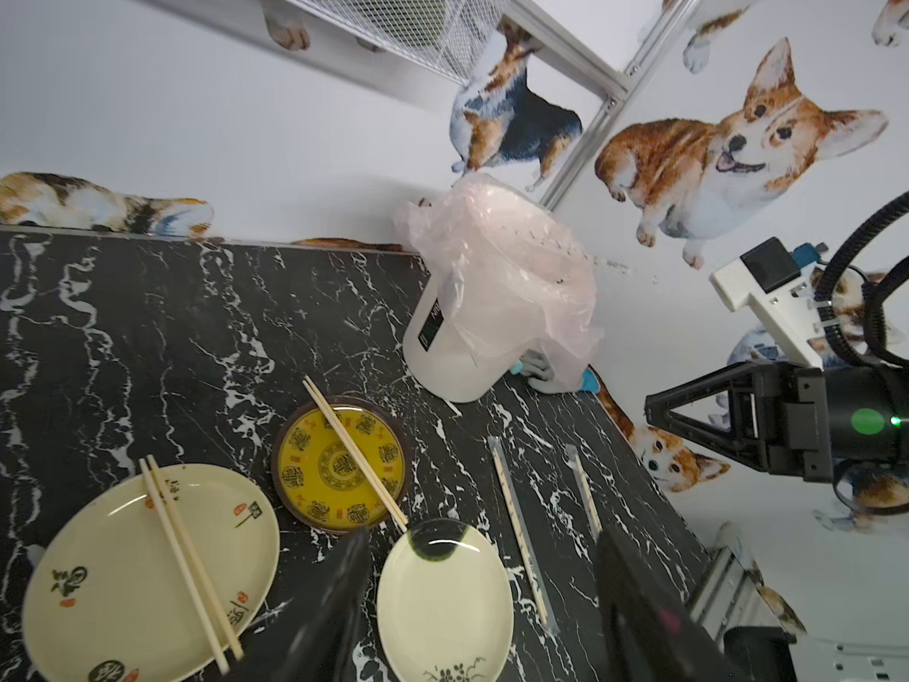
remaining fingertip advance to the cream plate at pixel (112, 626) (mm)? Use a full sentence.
To be level with the cream plate at pixel (112, 626), the gripper must still advance 89 millimetres.
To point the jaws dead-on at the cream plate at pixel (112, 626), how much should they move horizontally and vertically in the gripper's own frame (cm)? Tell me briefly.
You'd move 26.1 centimetres left and 20.4 centimetres down.
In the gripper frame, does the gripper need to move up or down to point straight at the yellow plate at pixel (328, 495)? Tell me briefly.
You'd move down.
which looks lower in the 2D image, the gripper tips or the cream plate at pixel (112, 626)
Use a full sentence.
In the 2D image, the cream plate at pixel (112, 626) appears lower than the gripper tips.
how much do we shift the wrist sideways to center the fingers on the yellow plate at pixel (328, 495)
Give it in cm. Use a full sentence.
The side-to-side move that centers the gripper on the yellow plate at pixel (328, 495) is 16.1 centimetres left.
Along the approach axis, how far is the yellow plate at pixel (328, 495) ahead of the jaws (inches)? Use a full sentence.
In the pointing direction, the distance still to close between the jaws and the yellow plate at pixel (328, 495) is 8.5 inches.
